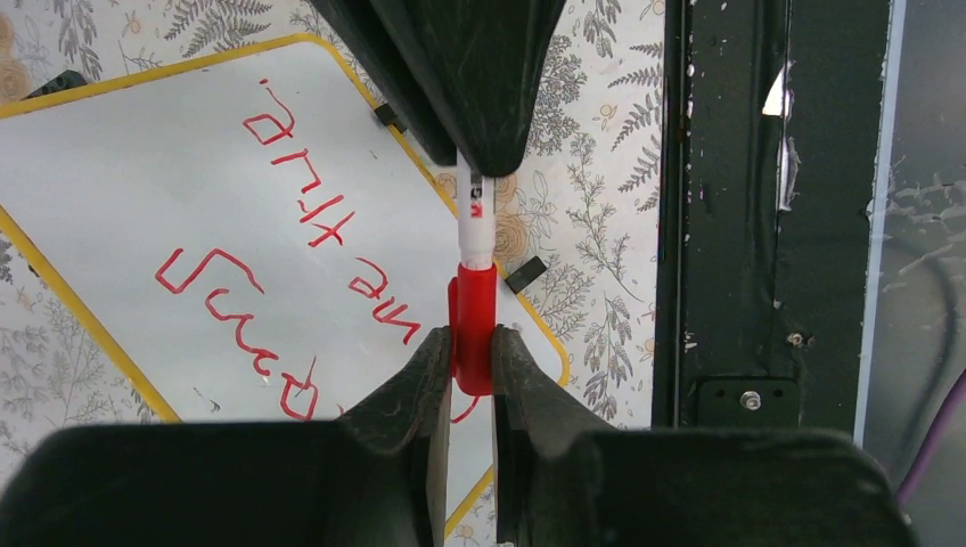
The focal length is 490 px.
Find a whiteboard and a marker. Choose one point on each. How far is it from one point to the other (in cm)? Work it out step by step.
Whiteboard: pixel (226, 215), depth ≈ 26.0 cm
Marker: pixel (474, 282), depth ≈ 13.2 cm
Gap across the image ≈ 14.0 cm
Depth gap = 26.0 - 13.2 = 12.8 cm
Distance = √(gap across the image² + depth gap²) = √(14.0² + 12.8²) = 19.0 cm
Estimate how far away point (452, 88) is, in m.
0.10
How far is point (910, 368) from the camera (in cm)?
34.3
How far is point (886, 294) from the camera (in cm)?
33.5
